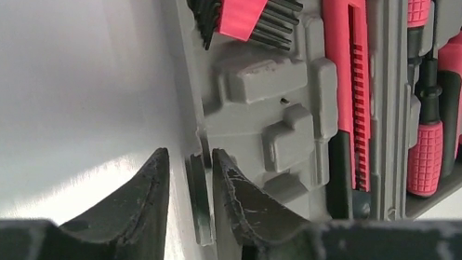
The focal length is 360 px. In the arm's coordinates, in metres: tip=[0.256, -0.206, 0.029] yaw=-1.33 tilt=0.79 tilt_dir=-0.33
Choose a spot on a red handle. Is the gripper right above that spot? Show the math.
Red handle: pixel (425, 157)
Going straight down, the gripper lands at: (188, 158)
Gap right in the image ≈ 0.176 m
Gap up in the image ≈ -0.032 m
Image right, in the arm's axes = (cos(yaw), sin(yaw)) = (cos(-1.33), sin(-1.33)) = (0.238, -0.971)
Image up, in the arm's axes = (-sin(yaw), cos(yaw)) = (0.971, 0.238)
Move = gap right × image right + gap up × image up = 0.176 × (0.238, -0.971) + (-0.032) × (0.971, 0.238) = (0.011, -0.179) m
Goal = tip + move = (0.256, -0.206) + (0.011, -0.179) = (0.267, -0.385) m
Length of the move = √(0.011² + (-0.179)²) = 0.179 m
Lined up (within 0.02 m)? 0.179 ≥ 0.02, so no
